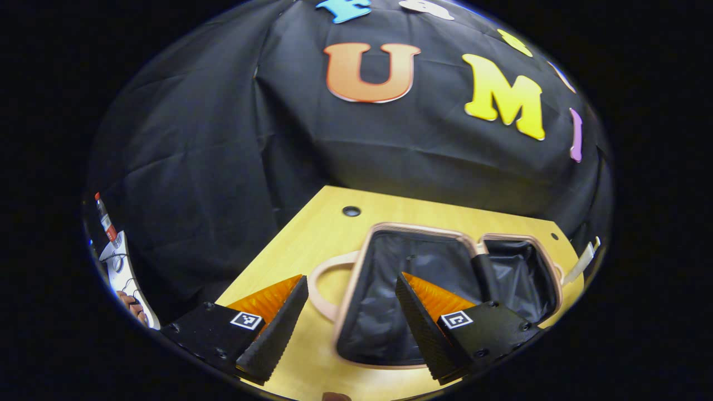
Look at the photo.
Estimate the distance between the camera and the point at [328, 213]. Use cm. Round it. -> 44 cm
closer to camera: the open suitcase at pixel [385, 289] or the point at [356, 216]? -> The open suitcase at pixel [385, 289]
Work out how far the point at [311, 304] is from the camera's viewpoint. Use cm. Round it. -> 20 cm
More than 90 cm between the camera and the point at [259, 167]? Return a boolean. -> False
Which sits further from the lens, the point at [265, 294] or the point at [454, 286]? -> The point at [454, 286]
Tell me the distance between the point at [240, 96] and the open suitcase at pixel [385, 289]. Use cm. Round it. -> 74 cm
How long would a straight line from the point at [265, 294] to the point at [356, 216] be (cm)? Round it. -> 35 cm
